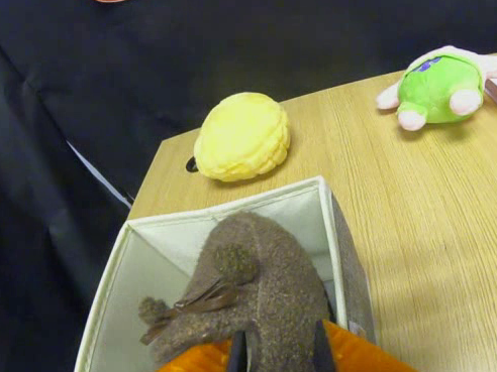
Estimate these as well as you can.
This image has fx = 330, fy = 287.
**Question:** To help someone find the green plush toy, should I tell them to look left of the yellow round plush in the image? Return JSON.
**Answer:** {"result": "no"}

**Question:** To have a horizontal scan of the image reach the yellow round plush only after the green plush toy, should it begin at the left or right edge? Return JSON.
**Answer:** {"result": "right"}

